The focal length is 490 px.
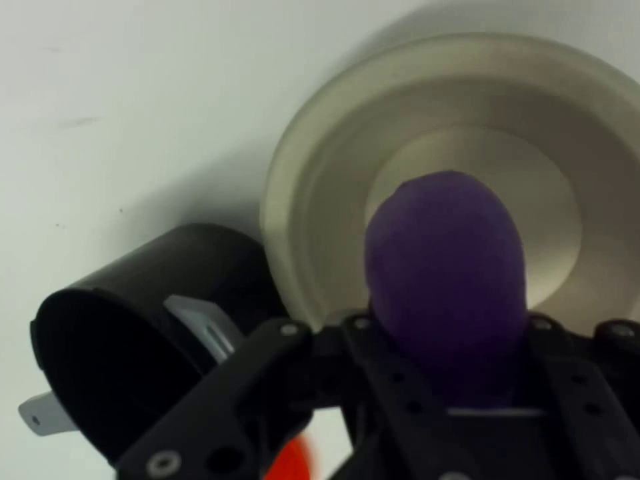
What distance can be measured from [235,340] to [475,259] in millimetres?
89

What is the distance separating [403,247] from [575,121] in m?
0.07

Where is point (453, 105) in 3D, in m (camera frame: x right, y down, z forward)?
(0.048, -0.049, 0.177)

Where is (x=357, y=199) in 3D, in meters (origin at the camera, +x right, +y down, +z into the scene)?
(0.016, -0.018, 0.216)

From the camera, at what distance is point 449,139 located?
19.4 cm

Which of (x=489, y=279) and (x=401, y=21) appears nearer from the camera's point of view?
(x=489, y=279)

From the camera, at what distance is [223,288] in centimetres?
20.2

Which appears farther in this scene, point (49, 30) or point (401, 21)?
point (49, 30)

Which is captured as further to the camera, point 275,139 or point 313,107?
point 275,139

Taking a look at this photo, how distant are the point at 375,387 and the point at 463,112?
122 mm

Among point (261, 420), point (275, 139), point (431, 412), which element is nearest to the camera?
point (431, 412)

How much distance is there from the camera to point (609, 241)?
0.17 meters

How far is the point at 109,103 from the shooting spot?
259 millimetres

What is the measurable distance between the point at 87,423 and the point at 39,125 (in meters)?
0.17

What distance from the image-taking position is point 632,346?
11.4cm

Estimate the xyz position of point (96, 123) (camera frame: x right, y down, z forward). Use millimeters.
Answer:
(-121, -63, 268)

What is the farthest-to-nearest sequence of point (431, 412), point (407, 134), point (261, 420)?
point (407, 134), point (261, 420), point (431, 412)

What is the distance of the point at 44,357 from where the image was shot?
231 mm

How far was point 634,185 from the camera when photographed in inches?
5.90

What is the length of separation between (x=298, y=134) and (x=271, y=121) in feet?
0.17

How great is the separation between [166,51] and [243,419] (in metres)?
0.19

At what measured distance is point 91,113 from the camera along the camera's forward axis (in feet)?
0.87

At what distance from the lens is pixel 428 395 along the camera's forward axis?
0.301ft
